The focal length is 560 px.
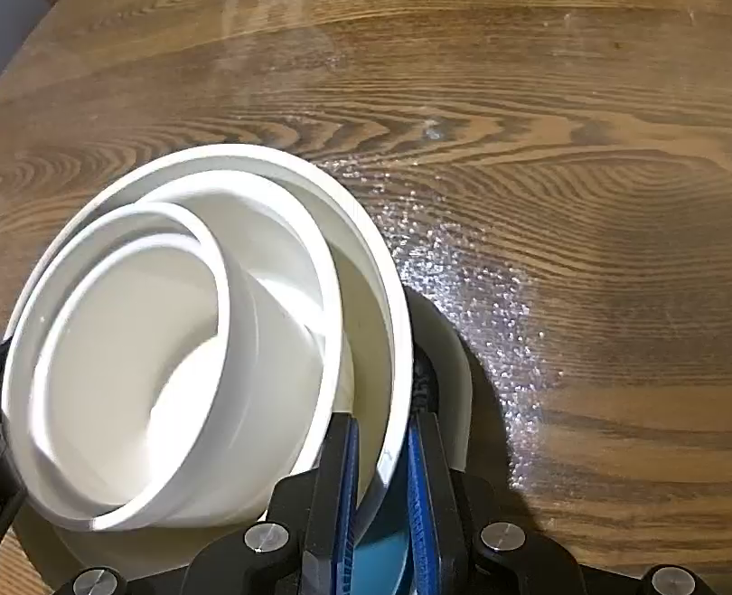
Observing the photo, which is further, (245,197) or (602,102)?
(602,102)

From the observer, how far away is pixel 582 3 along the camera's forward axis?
0.244 m

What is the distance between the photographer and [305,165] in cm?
14.6

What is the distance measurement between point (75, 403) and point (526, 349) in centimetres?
14.9

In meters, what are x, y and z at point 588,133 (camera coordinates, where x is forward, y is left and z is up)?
(0.213, -0.093, 0.069)

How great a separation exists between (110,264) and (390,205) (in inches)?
4.59

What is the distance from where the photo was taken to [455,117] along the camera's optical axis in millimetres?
234

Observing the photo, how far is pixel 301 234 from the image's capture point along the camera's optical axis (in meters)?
0.134

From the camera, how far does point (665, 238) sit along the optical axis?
18.8 cm

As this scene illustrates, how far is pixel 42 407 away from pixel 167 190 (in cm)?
7.5

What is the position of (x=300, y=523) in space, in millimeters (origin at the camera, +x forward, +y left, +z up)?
(86, 11, -37)

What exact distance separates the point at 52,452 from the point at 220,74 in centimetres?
22.9

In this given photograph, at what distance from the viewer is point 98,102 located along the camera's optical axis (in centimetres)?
31.7

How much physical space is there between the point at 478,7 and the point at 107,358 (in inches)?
9.52

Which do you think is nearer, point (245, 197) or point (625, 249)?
point (245, 197)

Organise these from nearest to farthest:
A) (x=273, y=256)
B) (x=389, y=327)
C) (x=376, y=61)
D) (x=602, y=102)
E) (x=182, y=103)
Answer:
(x=389, y=327)
(x=273, y=256)
(x=602, y=102)
(x=376, y=61)
(x=182, y=103)

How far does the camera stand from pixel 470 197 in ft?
0.710

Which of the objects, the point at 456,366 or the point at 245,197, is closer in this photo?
the point at 245,197

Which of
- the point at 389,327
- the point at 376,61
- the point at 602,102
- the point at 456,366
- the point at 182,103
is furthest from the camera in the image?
the point at 182,103

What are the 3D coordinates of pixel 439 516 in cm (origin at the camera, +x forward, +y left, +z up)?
(8.4, -1.2, -3.5)

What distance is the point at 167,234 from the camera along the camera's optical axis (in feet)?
0.465

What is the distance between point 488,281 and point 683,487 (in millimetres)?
102

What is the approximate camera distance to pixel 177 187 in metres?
0.157
